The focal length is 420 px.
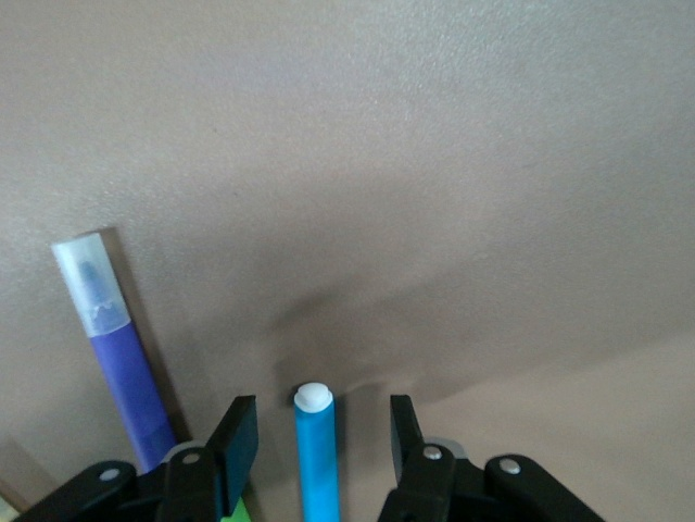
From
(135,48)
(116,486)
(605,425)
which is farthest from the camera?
(605,425)

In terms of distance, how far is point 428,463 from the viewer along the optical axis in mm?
109

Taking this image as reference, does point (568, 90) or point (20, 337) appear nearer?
point (568, 90)

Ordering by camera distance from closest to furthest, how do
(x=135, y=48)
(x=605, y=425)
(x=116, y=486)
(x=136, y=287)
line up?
(x=116, y=486)
(x=135, y=48)
(x=136, y=287)
(x=605, y=425)

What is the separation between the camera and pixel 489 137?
5.76 inches

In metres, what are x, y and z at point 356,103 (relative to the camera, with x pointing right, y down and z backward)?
(0.002, -0.054, -0.142)

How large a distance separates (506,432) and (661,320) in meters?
0.077

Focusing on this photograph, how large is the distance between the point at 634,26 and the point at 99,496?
20.6cm

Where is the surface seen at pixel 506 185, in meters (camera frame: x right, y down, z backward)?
(0.056, -0.028, -0.151)

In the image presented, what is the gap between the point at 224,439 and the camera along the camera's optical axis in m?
0.125

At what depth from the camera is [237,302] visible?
0.528ft

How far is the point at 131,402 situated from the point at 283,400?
2.26 inches

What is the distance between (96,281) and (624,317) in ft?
0.661

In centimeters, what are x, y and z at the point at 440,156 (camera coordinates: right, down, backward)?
(3.2, -3.7, -14.8)

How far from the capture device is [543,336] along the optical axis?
0.168 metres

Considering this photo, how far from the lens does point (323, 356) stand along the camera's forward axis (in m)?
0.168

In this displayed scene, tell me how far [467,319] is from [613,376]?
6.9cm

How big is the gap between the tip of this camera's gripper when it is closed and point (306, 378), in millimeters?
16

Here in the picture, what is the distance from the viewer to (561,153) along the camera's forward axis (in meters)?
0.148

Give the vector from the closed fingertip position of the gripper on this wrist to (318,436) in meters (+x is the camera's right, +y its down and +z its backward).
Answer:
(-0.001, 0.008, 0.000)

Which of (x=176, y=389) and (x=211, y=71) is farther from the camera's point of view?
(x=176, y=389)

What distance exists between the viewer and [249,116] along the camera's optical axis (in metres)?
0.143

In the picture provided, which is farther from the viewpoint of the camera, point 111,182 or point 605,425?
point 605,425

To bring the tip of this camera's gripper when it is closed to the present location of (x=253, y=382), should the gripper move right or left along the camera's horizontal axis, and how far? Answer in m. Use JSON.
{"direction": "left", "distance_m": 0.028}

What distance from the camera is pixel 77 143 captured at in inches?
5.67

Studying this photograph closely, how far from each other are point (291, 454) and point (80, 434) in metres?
0.089

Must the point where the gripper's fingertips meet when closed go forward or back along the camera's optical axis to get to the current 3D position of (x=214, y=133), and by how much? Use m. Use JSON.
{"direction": "back", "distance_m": 0.020}
